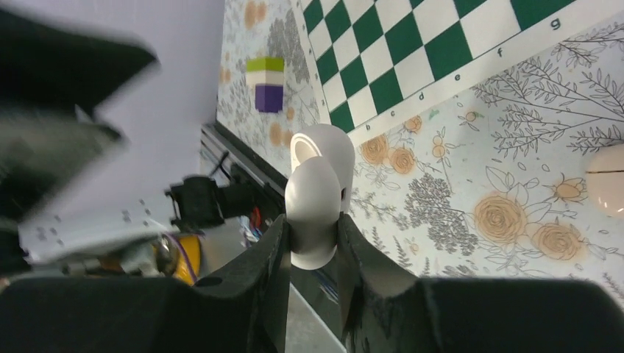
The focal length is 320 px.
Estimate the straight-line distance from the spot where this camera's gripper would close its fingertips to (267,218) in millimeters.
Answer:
421

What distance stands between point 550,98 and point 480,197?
3.53 inches

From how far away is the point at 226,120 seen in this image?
26.98 inches

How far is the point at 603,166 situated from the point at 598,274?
7.8 centimetres

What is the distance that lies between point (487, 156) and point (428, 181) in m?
0.060

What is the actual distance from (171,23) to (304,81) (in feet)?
1.361

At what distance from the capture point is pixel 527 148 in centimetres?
23.7

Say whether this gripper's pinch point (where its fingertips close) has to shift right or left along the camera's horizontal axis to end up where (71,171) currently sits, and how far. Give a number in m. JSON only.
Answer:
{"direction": "left", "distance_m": 0.103}

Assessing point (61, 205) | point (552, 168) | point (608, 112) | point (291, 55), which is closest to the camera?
point (608, 112)

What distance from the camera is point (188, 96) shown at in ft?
2.499

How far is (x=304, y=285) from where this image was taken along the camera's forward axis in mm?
496

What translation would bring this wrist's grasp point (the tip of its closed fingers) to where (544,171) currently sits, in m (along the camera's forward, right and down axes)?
(0.080, 0.169, -0.024)

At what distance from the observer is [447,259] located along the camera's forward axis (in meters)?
0.301

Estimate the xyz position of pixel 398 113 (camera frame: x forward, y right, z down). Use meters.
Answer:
(0.325, 0.085, -0.068)

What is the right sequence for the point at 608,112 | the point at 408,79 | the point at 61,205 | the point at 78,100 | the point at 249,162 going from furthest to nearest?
the point at 61,205 > the point at 249,162 > the point at 408,79 > the point at 608,112 > the point at 78,100

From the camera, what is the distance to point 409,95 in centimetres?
31.2

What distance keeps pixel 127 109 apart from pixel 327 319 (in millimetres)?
607

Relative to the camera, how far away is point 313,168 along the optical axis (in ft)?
0.394

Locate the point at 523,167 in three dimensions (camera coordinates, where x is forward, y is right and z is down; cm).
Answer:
(24.0, 15.9, -1.0)

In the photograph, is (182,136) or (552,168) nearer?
(552,168)

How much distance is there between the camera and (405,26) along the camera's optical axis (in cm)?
30.8

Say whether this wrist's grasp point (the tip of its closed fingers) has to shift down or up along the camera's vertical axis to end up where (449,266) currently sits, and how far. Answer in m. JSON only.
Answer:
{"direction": "down", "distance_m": 0.064}

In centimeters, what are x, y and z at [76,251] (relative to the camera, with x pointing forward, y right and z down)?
(47.3, -35.9, 10.7)

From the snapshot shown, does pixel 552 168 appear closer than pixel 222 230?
Yes

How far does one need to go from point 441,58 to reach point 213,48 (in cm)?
61.4

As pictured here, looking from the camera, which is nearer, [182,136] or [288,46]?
[288,46]

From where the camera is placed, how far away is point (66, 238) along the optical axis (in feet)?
1.451
